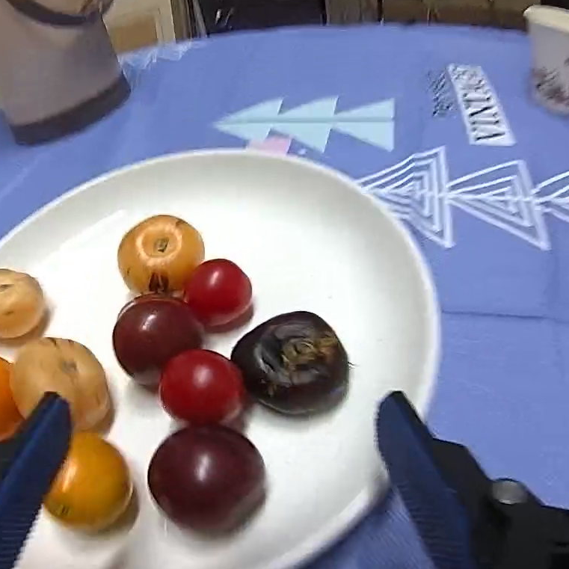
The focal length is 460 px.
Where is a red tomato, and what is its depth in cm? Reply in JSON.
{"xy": [202, 389], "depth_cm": 16.4}
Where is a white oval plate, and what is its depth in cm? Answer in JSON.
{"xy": [314, 244], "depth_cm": 24.0}
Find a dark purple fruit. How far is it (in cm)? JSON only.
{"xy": [206, 470], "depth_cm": 13.6}
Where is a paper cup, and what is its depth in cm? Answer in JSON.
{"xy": [564, 38], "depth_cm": 25.6}
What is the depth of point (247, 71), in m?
0.474
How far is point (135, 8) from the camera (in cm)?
121.1
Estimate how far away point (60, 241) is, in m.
0.286
